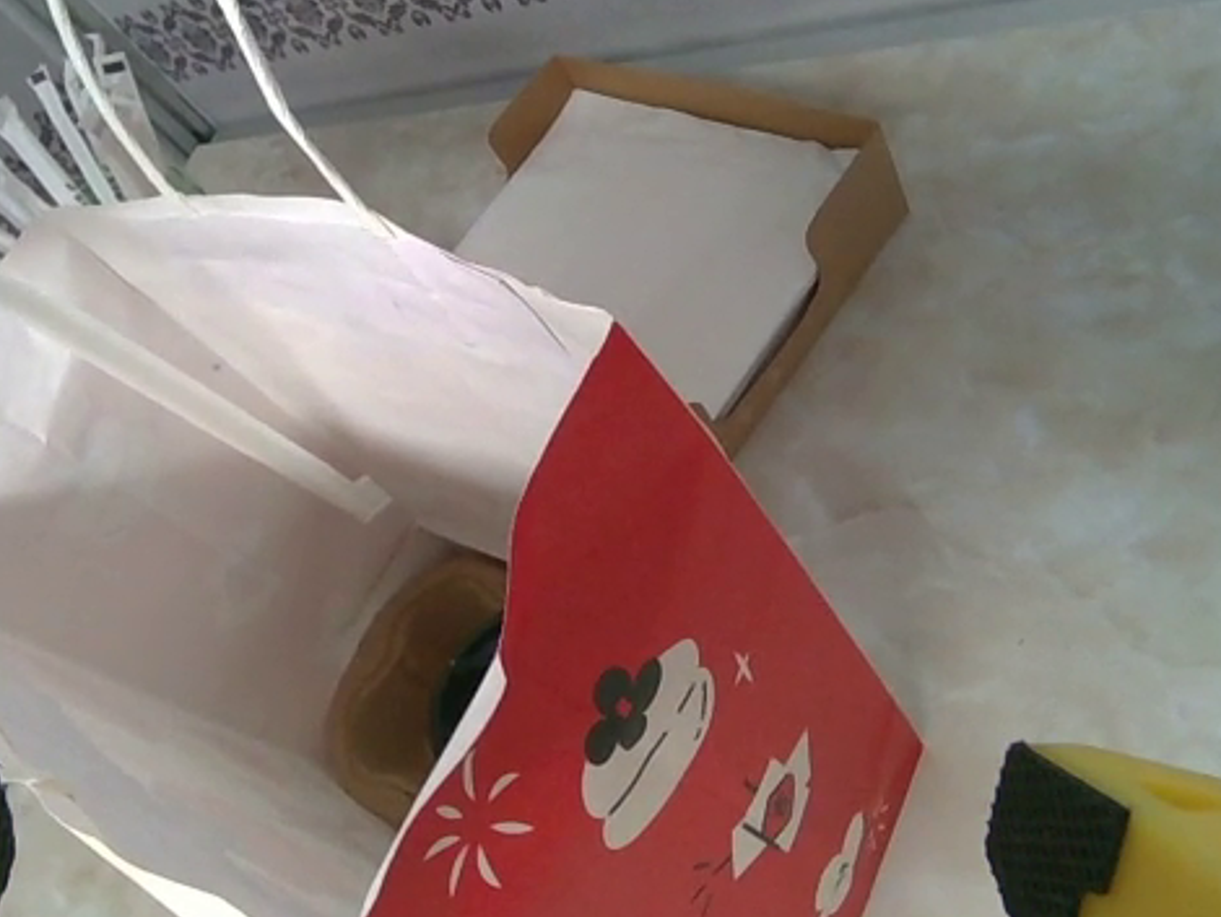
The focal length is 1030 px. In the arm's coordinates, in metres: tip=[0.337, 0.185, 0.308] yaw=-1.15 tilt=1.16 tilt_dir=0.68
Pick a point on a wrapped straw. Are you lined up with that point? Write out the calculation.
Wrapped straw: pixel (131, 380)
Spot straight below the gripper: below the image
Error right in the image ≈ -0.161 m
Error up in the image ≈ 0.159 m
Image right, in the arm's axes = (cos(yaw), sin(yaw)) = (cos(-1.15), sin(-1.15)) = (0.408, -0.913)
Image up, in the arm's axes = (-sin(yaw), cos(yaw)) = (0.913, 0.408)
Move = error right × image right + error up × image up = -0.161 × (0.408, -0.913) + 0.159 × (0.913, 0.408) = (0.079, 0.212) m
Target = tip + move = (0.337, 0.185) + (0.079, 0.212) = (0.416, 0.397) m
Distance to move = √(0.079² + 0.212²) = 0.226 m
Lined up (within 0.02 m)? 0.226 ≥ 0.02, so no
